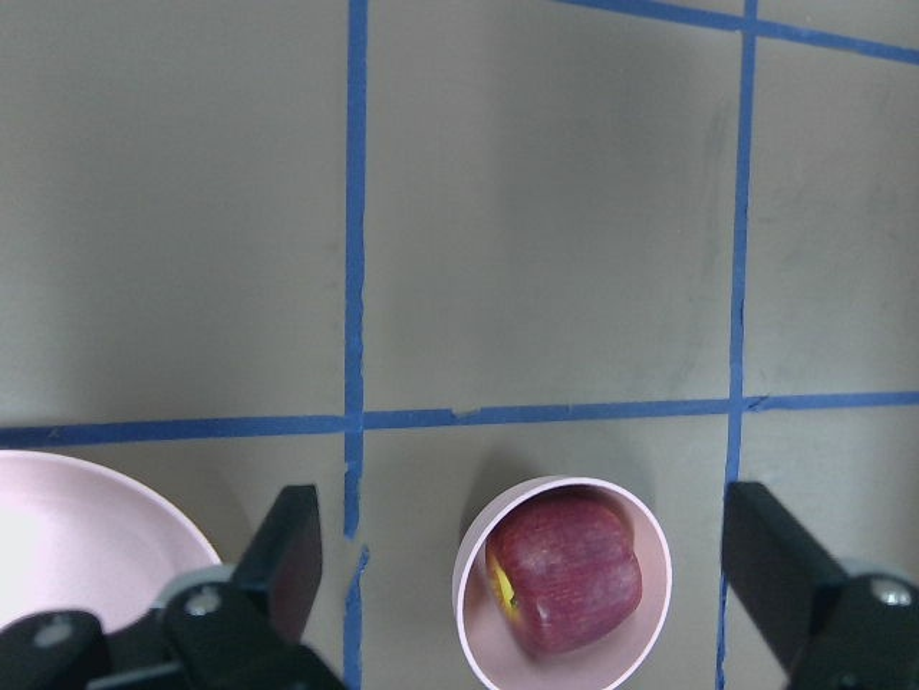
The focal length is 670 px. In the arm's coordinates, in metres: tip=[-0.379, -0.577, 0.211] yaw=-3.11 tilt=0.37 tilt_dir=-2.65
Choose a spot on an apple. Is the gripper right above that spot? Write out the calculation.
Apple: pixel (563, 568)
Where the gripper would land: (373, 399)
Gap right in the image ≈ 0.082 m
Gap up in the image ≈ -0.081 m
Image right, in the arm's axes = (cos(yaw), sin(yaw)) = (cos(-3.11), sin(-3.11)) = (-1.000, -0.032)
Image up, in the arm's axes = (-sin(yaw), cos(yaw)) = (0.032, -1.000)
Move = gap right * image right + gap up * image up = 0.082 * (-1.000, -0.032) + (-0.081) * (0.032, -1.000) = (-0.085, 0.078) m
Goal = tip + move = (-0.379, -0.577) + (-0.085, 0.078) = (-0.464, -0.499) m
Distance to move = sqrt((-0.085)^2 + 0.078^2) = 0.115 m
Lined up (within 0.02 m)? 0.115 >= 0.02, so no
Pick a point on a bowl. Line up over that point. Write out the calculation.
Bowl: pixel (600, 664)
Where the gripper would land: (373, 399)
Gap right in the image ≈ 0.117 m
Gap up in the image ≈ -0.148 m
Image right, in the arm's axes = (cos(yaw), sin(yaw)) = (cos(-3.11), sin(-3.11)) = (-1.000, -0.032)
Image up, in the arm's axes = (-sin(yaw), cos(yaw)) = (0.032, -1.000)
Move = gap right * image right + gap up * image up = 0.117 * (-1.000, -0.032) + (-0.148) * (0.032, -1.000) = (-0.122, 0.144) m
Goal = tip + move = (-0.379, -0.577) + (-0.122, 0.144) = (-0.501, -0.433) m
Distance to move = sqrt((-0.122)^2 + 0.144^2) = 0.189 m
Lined up to begin with (within 0.02 m)? 0.189 >= 0.02, so no
